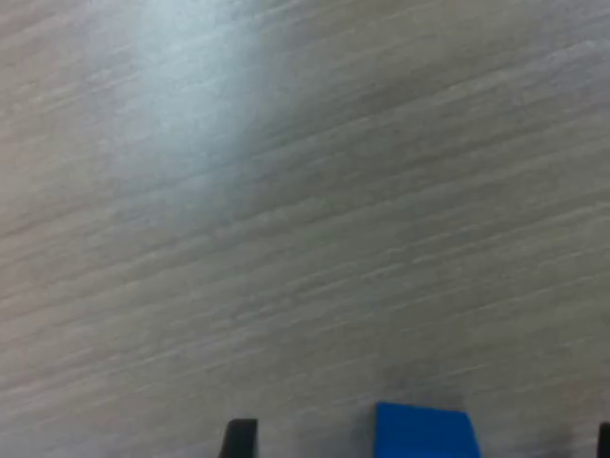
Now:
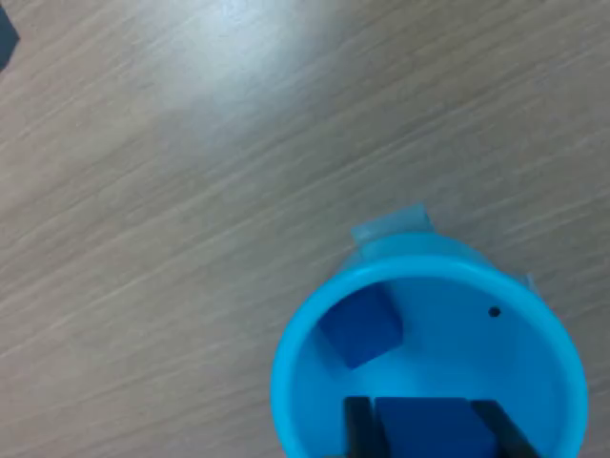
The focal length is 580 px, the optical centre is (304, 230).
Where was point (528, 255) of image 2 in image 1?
out of view
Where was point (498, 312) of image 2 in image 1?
out of view
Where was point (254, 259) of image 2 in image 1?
out of view
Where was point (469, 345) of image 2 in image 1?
out of view
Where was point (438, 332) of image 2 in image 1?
out of view
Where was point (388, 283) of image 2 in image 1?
out of view
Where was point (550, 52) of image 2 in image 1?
[128, 342]
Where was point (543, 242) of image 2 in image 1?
out of view
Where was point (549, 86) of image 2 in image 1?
[126, 383]
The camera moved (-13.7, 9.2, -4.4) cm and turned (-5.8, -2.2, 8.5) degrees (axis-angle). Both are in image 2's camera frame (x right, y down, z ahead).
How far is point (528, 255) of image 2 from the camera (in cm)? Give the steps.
Same point in image 1: out of view, so can't triangulate
Estimated depth ≈ 24.6 cm
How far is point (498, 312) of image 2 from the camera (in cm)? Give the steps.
Same point in image 1: out of view, so can't triangulate
Estimated depth ≈ 24.6 cm
